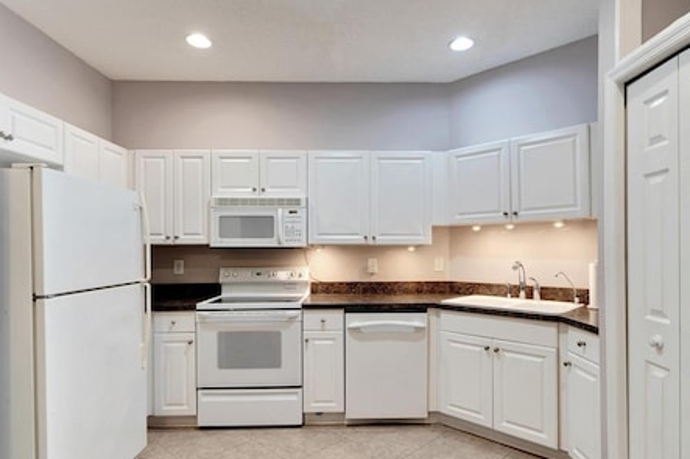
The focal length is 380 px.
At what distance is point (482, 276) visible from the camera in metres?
3.02

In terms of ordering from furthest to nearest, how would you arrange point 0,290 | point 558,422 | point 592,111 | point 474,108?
1. point 474,108
2. point 592,111
3. point 558,422
4. point 0,290

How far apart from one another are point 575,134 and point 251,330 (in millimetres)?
2481

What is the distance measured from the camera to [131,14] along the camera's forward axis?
2.45 meters

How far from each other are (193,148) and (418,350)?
97.4 inches

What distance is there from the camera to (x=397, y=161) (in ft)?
9.94

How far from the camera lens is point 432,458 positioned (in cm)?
217

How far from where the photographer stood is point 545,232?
2693 millimetres

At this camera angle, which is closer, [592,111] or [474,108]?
[592,111]

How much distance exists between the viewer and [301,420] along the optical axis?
262 cm

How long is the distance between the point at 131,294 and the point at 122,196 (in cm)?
54

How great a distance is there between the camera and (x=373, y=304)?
2659 mm

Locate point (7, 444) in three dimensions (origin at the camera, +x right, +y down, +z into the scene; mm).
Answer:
(-1379, 890, 1607)

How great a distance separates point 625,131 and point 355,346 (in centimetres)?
199

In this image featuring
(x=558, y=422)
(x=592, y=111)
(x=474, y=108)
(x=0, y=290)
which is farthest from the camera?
(x=474, y=108)

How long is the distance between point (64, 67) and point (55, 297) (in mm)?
2018

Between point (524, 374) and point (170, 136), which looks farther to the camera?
point (170, 136)

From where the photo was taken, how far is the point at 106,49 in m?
2.90

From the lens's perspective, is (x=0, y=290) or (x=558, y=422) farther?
(x=558, y=422)

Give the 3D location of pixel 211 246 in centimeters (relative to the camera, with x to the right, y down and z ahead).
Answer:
(-106, 15, 312)

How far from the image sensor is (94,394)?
187 centimetres

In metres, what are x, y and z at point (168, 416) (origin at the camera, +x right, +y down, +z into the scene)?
(-1.22, 1.32, 2.68)

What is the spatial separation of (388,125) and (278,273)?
5.22 feet
